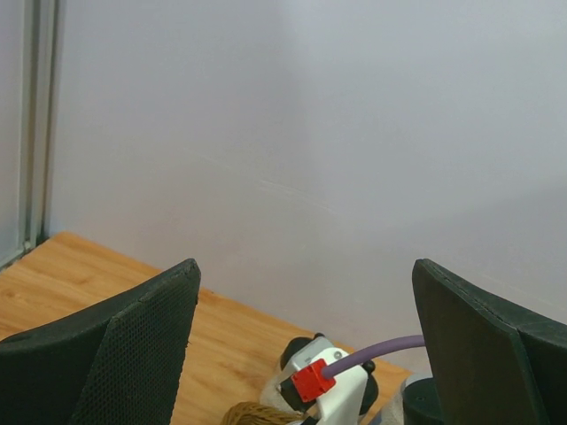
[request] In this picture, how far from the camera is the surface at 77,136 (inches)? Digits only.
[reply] 23.2
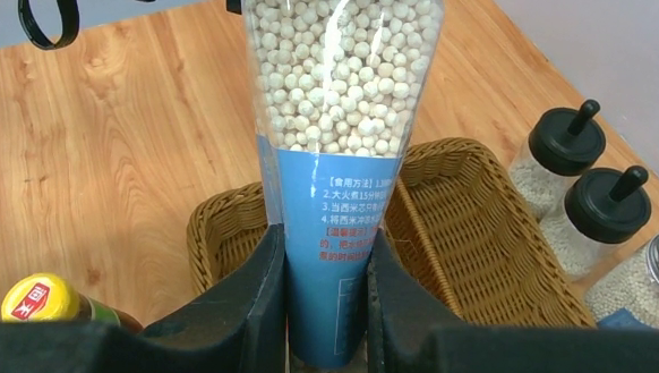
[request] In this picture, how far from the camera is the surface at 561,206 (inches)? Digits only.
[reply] 17.0
